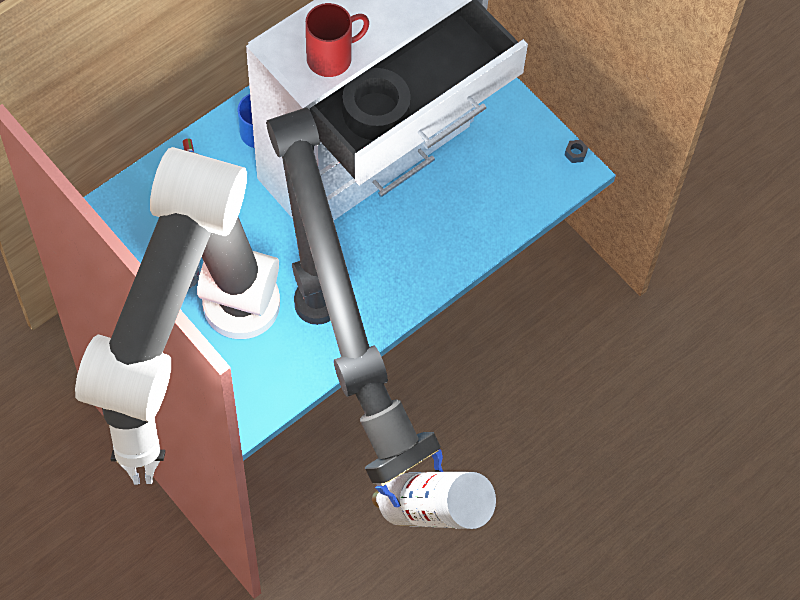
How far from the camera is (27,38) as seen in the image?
333.5cm

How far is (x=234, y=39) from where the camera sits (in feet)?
12.628

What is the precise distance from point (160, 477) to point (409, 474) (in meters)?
1.128

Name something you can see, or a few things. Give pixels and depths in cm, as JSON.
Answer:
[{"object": "bottle", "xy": [439, 500], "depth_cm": 284.2}, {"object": "nut", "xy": [573, 156], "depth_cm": 349.6}]

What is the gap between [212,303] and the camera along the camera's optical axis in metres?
3.322

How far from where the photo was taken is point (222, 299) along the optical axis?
323.2cm

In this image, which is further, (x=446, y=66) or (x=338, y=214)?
(x=338, y=214)

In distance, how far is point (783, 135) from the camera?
449.1 cm

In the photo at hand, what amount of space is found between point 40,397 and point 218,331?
0.954 m

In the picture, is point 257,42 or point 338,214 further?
point 338,214

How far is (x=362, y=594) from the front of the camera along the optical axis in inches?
155.66

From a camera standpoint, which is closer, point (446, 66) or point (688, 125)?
point (446, 66)

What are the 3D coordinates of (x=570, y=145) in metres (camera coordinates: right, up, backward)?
(0.327, 0.297, -3.507)

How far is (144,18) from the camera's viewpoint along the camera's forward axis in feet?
11.653

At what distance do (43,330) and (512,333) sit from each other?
1082 mm

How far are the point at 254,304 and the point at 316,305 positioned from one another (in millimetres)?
141

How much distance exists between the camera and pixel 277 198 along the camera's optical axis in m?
3.446

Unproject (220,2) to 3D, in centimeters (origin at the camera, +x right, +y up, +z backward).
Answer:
(-36.4, 60.3, -370.0)
